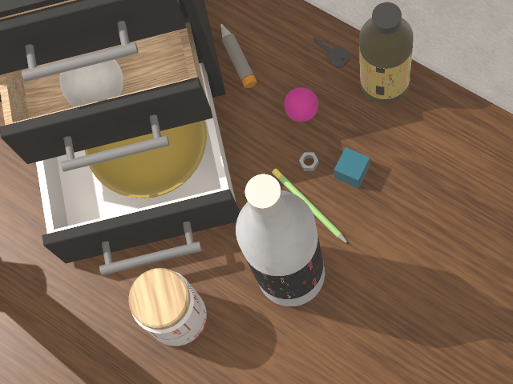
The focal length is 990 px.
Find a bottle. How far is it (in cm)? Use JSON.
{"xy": [280, 242], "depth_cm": 89.8}
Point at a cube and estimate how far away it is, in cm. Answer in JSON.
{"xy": [352, 167], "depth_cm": 111.1}
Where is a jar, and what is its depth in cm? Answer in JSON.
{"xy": [167, 306], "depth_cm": 100.5}
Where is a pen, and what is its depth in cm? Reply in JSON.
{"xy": [313, 208], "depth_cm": 112.5}
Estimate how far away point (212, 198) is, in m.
1.051
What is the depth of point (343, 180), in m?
1.132
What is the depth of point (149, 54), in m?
1.095
